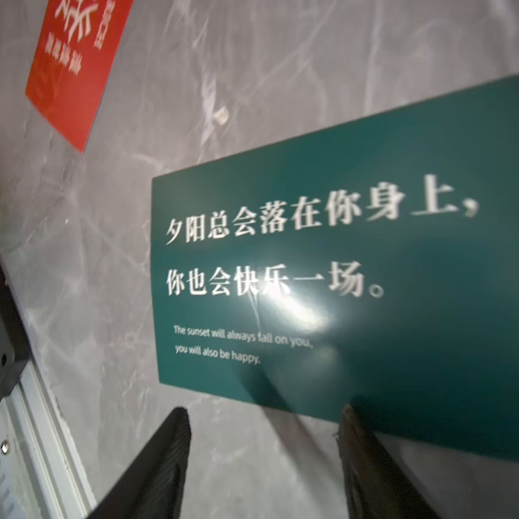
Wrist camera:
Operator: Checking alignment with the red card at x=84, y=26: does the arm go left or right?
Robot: left
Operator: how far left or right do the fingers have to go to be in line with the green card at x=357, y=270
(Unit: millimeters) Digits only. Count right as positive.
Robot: 30
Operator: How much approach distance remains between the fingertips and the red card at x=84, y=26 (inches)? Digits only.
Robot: 5.8
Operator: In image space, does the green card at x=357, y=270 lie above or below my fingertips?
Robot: above
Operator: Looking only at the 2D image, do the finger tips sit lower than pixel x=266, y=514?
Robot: no
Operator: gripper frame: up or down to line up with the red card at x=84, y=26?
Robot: up
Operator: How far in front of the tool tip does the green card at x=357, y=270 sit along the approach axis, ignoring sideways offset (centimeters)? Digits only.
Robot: 2.2
